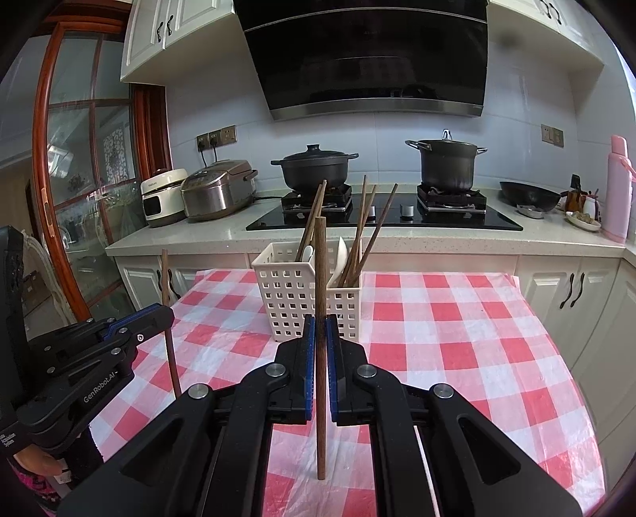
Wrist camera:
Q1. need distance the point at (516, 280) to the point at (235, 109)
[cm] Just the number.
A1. 135.0

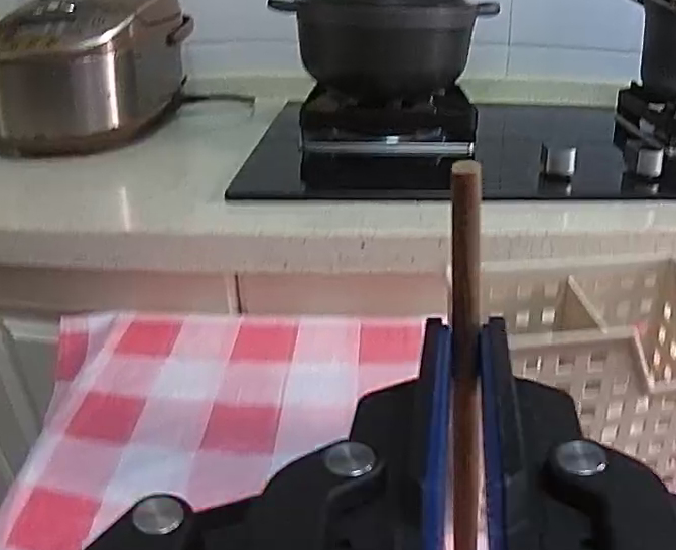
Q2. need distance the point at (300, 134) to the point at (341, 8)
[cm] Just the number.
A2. 19.0

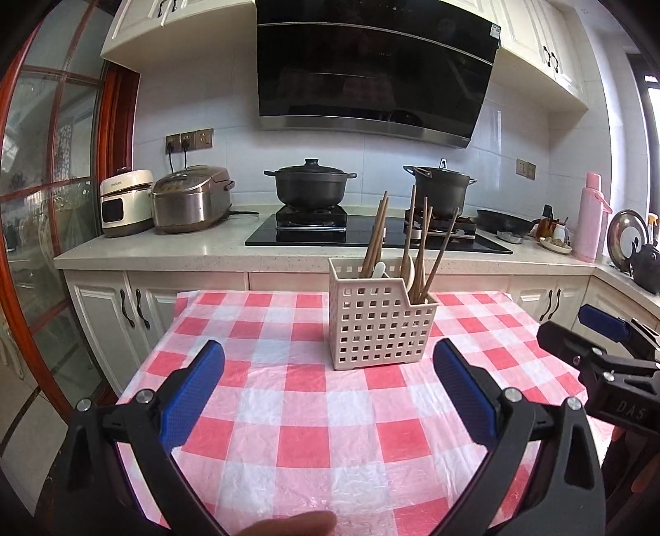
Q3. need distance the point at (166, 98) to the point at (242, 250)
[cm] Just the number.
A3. 102.9

